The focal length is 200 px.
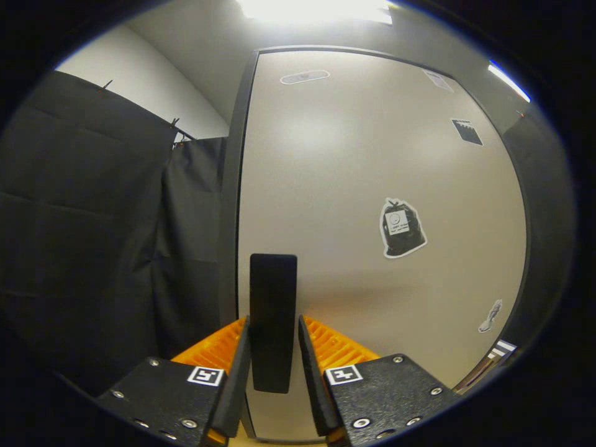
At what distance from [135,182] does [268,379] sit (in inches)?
47.51

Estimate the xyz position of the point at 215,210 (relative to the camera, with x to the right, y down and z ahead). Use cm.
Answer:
(-45.5, -8.7, 103.6)

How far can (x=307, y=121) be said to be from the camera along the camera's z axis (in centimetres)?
17.1

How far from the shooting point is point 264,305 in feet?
0.37

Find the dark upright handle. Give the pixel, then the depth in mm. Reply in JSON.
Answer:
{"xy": [272, 310], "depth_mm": 113}

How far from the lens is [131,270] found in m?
0.73

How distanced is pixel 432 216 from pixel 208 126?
296.7 cm

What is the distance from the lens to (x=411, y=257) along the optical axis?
0.471 feet

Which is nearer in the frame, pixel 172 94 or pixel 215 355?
pixel 215 355

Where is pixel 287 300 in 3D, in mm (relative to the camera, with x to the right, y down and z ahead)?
(-6, 55, 116)

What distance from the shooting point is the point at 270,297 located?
114 millimetres

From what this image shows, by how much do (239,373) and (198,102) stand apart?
9.871 feet

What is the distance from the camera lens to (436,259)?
0.464ft

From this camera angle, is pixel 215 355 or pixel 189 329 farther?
pixel 189 329

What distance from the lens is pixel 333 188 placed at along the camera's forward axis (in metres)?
0.16

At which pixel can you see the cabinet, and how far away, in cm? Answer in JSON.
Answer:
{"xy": [373, 186], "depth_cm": 15.5}

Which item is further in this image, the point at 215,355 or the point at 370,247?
the point at 370,247

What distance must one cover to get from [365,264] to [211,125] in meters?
3.06

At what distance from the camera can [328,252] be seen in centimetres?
14.9
